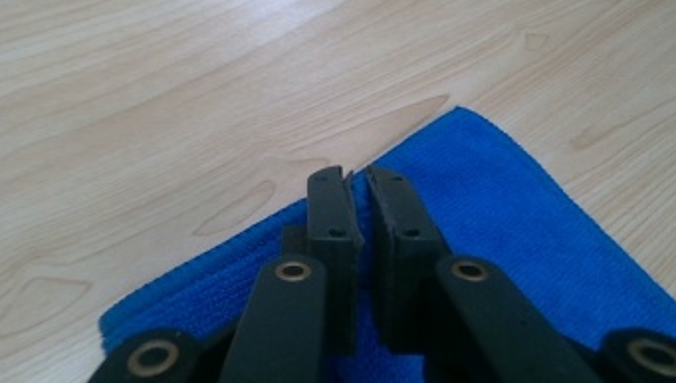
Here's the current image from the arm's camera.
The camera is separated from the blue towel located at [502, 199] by 18.4 cm.
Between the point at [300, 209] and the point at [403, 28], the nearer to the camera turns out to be the point at [300, 209].
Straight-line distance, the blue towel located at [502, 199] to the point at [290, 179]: 8.8 cm.
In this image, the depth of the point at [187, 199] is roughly 16.1 cm.
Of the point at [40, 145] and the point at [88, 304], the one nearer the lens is the point at [88, 304].
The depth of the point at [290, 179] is 17.3 cm.
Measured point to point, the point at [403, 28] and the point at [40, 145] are 17.8 cm apart.
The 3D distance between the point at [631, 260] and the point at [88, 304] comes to 20.4 cm.
